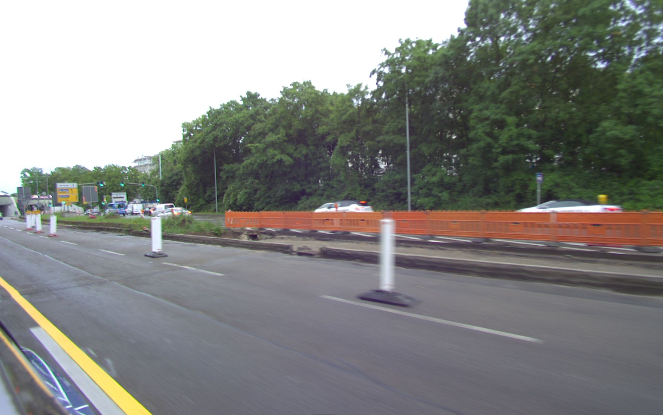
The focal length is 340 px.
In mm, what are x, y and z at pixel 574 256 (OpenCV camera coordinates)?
(6950, 1359, 9663)

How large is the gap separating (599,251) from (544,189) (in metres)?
13.6

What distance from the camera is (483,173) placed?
26.1m

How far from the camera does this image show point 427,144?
99.0 ft

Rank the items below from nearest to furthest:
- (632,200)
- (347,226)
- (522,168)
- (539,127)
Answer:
(347,226) → (632,200) → (522,168) → (539,127)

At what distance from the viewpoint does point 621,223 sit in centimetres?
983

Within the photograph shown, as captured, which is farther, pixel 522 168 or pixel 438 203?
pixel 438 203

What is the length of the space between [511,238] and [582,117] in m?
14.8

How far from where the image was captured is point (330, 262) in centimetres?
1064

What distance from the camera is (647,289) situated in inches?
237

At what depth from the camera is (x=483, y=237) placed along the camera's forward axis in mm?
12449

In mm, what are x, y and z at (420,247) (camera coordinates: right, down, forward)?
(3504, 1495, 12877)

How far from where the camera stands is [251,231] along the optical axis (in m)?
21.7

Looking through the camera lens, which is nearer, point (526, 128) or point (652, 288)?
point (652, 288)

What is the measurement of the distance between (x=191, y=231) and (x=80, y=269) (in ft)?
35.6

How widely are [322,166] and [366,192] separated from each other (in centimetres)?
739

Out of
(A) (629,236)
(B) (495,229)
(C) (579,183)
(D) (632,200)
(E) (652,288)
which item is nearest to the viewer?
(E) (652,288)

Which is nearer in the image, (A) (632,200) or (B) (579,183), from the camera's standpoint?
(A) (632,200)

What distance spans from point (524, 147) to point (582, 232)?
13.8 meters

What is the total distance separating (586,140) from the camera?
21556 mm

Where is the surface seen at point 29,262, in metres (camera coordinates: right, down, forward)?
(-9.30, 1.70, 10.79)

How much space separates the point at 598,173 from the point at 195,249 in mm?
24860

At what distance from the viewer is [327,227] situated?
17.5 meters
